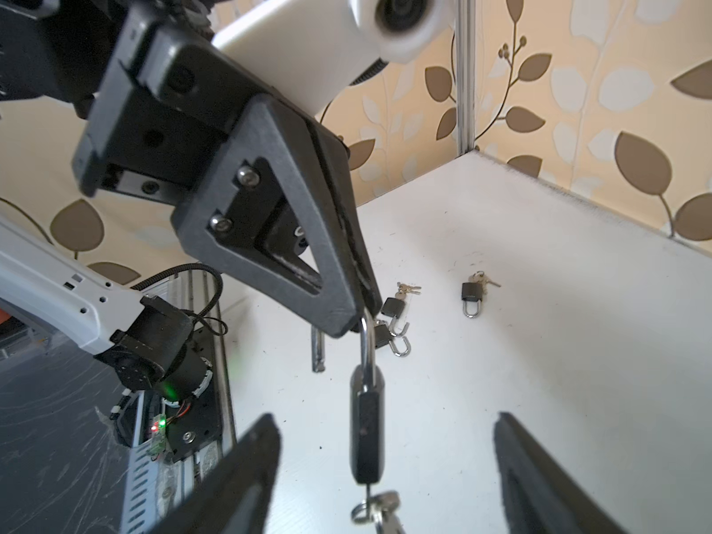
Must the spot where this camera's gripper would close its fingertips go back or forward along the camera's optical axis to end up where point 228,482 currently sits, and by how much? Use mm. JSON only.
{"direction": "back", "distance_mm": 25}

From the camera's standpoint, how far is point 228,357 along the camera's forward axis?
514 mm

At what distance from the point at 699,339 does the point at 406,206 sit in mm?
519

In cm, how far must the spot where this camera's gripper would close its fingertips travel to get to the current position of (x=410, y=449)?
29.8

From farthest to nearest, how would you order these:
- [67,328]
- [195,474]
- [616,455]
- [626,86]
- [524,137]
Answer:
[524,137] → [626,86] → [195,474] → [67,328] → [616,455]

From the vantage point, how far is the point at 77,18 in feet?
0.508

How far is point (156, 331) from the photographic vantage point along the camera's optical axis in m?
0.398

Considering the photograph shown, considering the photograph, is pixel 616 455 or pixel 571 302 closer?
pixel 616 455

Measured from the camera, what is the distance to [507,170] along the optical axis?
688 millimetres

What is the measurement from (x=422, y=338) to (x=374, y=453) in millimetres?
356

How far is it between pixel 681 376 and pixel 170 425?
0.644 meters

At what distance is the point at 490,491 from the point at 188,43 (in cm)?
39.3

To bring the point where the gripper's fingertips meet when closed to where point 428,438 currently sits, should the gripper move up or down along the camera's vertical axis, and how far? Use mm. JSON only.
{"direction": "down", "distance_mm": 140}

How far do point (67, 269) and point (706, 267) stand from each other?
0.822 meters

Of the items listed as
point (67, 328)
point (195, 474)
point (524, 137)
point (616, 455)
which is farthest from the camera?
point (524, 137)

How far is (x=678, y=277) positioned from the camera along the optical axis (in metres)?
0.390

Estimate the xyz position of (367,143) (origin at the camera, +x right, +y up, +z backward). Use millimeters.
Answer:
(35, 288, -737)

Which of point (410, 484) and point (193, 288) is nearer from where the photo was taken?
point (410, 484)

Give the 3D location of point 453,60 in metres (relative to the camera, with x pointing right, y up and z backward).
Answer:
(0.245, 0.482, -0.711)

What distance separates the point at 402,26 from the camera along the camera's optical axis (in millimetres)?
110

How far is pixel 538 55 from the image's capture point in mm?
546

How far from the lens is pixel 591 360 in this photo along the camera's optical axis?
352 millimetres

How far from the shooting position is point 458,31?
67.0 cm

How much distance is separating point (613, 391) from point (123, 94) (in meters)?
0.474

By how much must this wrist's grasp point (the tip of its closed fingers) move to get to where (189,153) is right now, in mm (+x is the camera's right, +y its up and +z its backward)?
(-70, 88, -22)

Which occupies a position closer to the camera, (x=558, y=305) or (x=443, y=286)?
(x=558, y=305)

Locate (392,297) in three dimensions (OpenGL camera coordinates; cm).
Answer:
(6.7, -4.7, -50.8)
